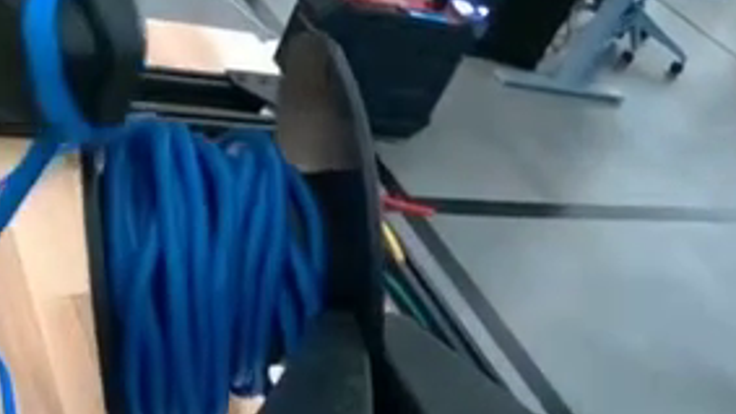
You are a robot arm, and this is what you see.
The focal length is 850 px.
Tell me whether the spot at pixel <84, 298> is closer to the camera than the spot at pixel <172, 147>. Answer yes or no. -> No.
is the spot at pixel <498, 321> nearer to camera compared to the spot at pixel <708, 89>
Answer yes or no. -> Yes.
depth of the spot at pixel <648, 141> -> Around 3.42 meters.
Say the depth of the spot at pixel <552, 321>. -> Around 2.09 meters.
Kindly provide the distance between the spot at pixel <172, 147> and the spot at pixel <84, 298>. -> Around 0.35 meters.
Estimate the distance between the camera and the spot at pixel <693, 212>. -> Around 3.01 meters.
